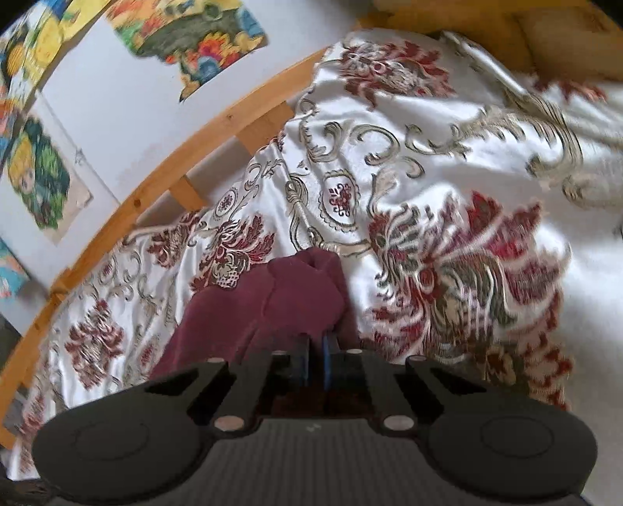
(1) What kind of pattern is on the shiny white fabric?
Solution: Red floral motifs with gold scrolls
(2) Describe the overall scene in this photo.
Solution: A tilted view shows a bed with a shiny patterned cover and a crumpled piece of cloth lying on it. A wooden frame runs along the far side, and colorful pictures are on the pale wall behind it. The dark gripper of the camera's device fills the bottom of the view.
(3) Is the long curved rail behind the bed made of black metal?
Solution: No, the rail looks like light brown wood.
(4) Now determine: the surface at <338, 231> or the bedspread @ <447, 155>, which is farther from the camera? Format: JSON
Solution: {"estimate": "surface at <338, 231>"}
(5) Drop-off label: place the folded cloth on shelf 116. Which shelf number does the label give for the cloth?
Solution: The label says shelf 116.
